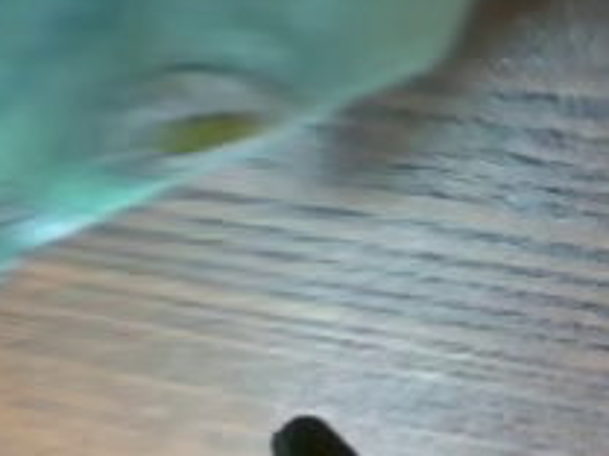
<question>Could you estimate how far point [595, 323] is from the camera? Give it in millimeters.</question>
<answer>116 millimeters.</answer>
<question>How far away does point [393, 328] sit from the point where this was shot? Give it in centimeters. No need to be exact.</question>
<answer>12 centimeters.</answer>
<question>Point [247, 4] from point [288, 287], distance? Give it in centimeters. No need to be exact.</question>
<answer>5 centimeters.</answer>
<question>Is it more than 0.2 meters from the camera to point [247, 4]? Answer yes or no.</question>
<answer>No.</answer>
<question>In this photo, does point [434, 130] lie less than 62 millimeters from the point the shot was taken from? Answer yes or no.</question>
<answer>No.</answer>
